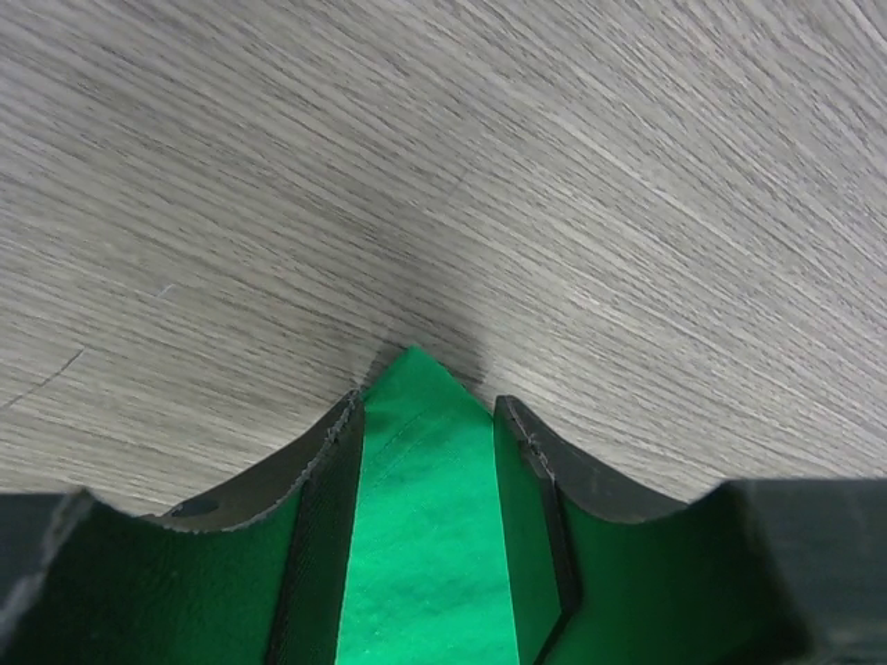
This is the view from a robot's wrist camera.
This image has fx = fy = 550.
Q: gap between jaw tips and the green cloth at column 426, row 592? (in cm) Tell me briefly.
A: The gap is 7.8 cm.
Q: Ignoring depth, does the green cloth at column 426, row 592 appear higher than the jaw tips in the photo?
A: No.
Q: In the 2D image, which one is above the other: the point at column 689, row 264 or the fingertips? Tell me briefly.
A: In the 2D image, the point at column 689, row 264 is above the fingertips.
